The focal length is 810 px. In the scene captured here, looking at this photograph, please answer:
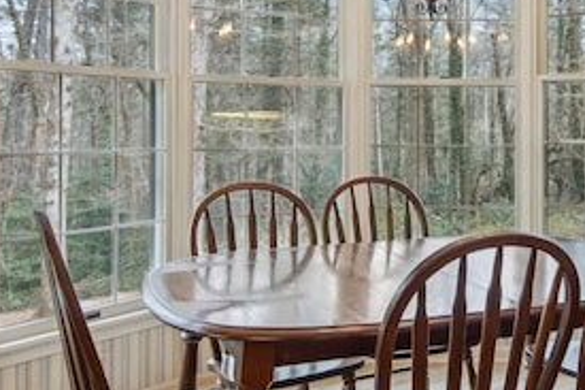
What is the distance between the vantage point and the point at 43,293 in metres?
3.32

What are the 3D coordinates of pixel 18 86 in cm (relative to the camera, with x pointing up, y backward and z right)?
(41, -317, -100)

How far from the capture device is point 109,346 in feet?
11.5

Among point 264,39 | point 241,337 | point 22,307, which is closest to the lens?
point 241,337

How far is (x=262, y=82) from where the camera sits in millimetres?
3819

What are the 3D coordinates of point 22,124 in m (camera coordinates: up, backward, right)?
(0.27, -3.20, -0.99)

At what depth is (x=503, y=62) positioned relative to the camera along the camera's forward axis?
393 centimetres

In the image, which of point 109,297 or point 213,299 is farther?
point 109,297

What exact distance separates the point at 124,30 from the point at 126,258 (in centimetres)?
95

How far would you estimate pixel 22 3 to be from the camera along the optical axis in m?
3.15

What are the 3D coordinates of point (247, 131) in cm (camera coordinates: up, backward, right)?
(30, -383, -20)

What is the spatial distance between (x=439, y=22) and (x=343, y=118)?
2.27ft

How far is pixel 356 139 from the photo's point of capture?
3.97 metres

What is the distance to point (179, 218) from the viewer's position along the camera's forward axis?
3680 mm

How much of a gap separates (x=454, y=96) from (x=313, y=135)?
2.41 ft

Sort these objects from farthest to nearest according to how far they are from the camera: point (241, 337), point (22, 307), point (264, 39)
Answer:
point (264, 39), point (22, 307), point (241, 337)

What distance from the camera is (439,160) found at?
4.02m

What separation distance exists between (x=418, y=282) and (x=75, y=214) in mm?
2136

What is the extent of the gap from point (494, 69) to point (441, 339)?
240 cm

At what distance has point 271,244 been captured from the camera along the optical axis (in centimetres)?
295

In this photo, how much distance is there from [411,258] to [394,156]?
1.53 meters

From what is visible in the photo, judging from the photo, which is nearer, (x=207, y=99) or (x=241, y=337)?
(x=241, y=337)
